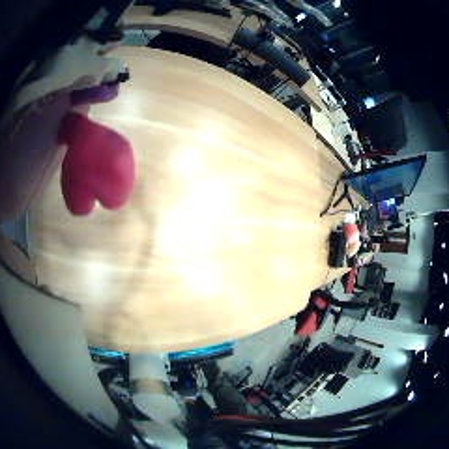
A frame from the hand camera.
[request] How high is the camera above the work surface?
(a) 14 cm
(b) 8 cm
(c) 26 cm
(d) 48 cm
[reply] (c) 26 cm
